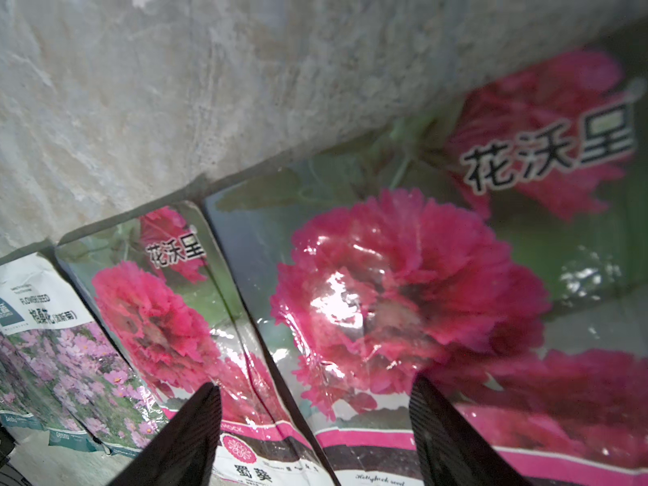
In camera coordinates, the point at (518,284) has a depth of 2.8 inches.
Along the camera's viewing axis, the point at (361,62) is 2.4 inches out.
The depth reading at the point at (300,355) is 4.1 inches.
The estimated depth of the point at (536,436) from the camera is 3.4 inches.
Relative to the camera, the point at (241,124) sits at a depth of 2.9 inches.
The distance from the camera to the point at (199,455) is 3.3 inches.
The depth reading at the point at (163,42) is 2.8 inches.
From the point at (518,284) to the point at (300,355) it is 2.9 inches.
